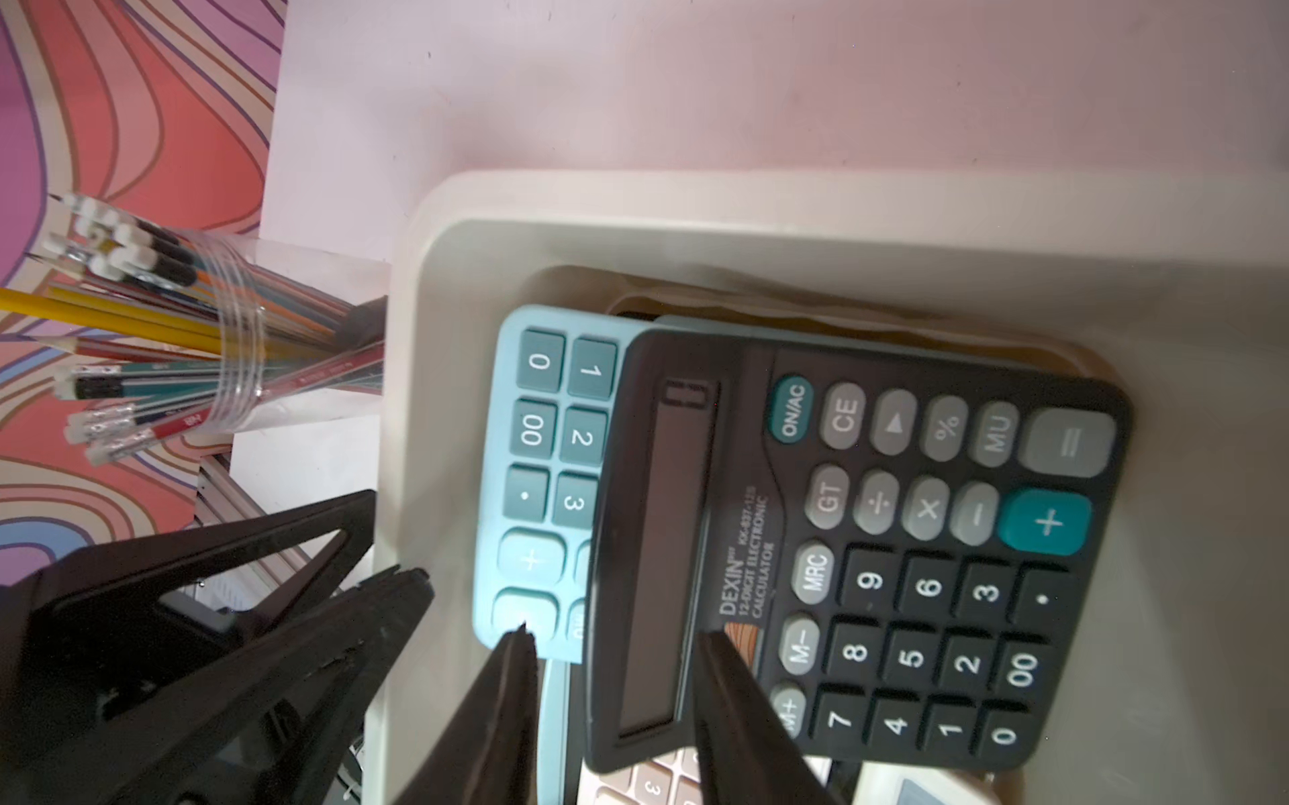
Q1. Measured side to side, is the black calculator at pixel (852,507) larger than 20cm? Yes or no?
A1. no

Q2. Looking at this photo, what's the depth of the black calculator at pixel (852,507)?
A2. approx. 5.1in

